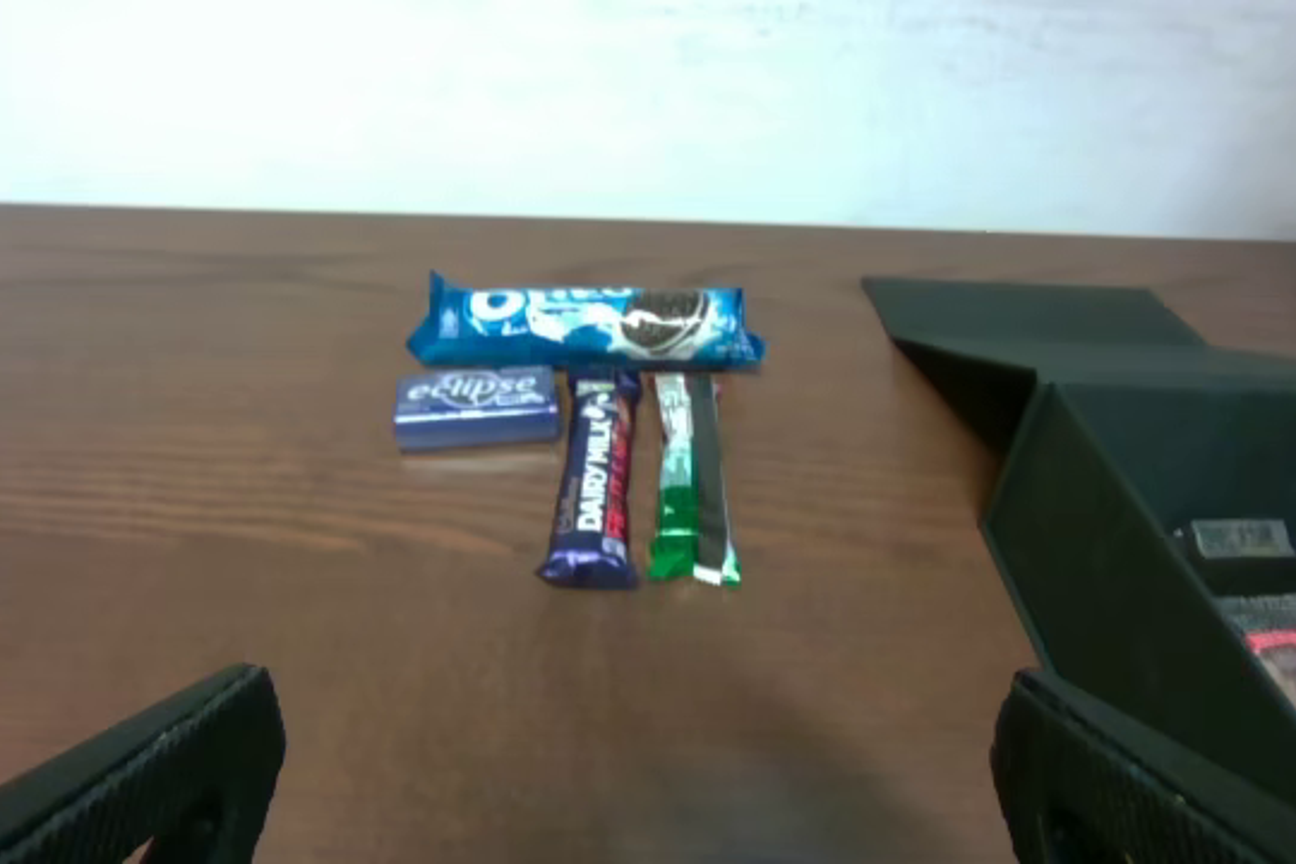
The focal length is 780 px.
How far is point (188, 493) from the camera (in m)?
0.355
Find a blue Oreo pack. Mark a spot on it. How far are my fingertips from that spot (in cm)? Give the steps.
Where the fingertips would meet: at (625, 710), depth ≈ 9.5 cm
Blue Oreo pack: at (630, 327), depth ≈ 41.0 cm
Ahead = object depth - fingertip depth = 41.0 - 9.5 = 31.5 cm
Right of the fingertips ≈ -0.1 cm
Down from the fingertips ≈ -9.0 cm
Distance = √(ahead² + right² + down²) = √(31.5² + (-0.1)² + (-9.0)²) = 32.8 cm
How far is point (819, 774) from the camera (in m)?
0.257
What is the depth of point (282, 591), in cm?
31.2
